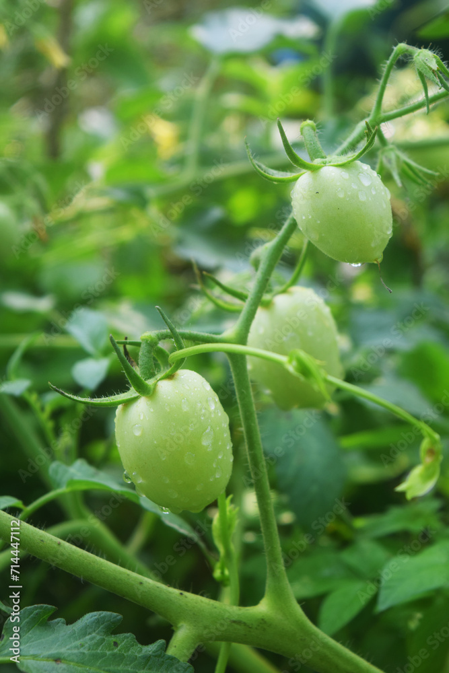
The green stem @ 327,377: how long?
Answer:
3.6 inches
Measured side to side, is the green tomato @ 176,443 larger than 3.6 inches? Write 1 for yes and 0 for no.
Answer:
0
Is it the green tomato @ 176,443 or the green leaf @ 108,482 that's closer to the camera?
Answer:
the green tomato
